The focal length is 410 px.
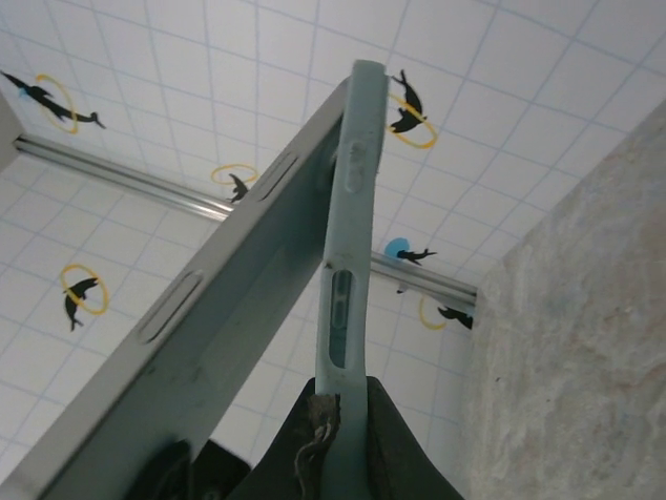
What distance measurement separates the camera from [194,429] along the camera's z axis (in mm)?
110

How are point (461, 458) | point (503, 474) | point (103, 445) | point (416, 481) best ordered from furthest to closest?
point (461, 458) > point (503, 474) > point (103, 445) > point (416, 481)

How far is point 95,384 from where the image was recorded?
76 mm

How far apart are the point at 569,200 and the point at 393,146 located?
9.54 inches

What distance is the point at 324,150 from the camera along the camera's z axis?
0.384ft

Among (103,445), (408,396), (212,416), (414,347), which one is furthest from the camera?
(414,347)

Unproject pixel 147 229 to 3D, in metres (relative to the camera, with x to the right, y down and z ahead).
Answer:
(-0.354, -0.039, 0.786)

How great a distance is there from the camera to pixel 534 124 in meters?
0.489

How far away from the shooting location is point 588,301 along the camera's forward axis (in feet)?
1.356

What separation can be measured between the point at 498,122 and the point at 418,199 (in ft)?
0.599

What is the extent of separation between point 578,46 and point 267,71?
1.183ft

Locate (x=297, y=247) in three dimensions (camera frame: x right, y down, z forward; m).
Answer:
(-0.011, -0.001, 0.127)

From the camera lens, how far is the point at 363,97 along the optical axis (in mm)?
117

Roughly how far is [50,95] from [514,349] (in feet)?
2.764

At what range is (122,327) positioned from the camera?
0.691 metres

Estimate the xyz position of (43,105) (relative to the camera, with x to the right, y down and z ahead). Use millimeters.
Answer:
(-519, -259, 734)

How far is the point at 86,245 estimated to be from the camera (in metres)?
0.750

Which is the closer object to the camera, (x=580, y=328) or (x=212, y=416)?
(x=212, y=416)

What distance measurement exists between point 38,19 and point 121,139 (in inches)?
8.29

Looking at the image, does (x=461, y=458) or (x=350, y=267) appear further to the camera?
(x=461, y=458)

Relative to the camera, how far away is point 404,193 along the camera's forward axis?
651 mm

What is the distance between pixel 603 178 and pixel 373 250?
420mm
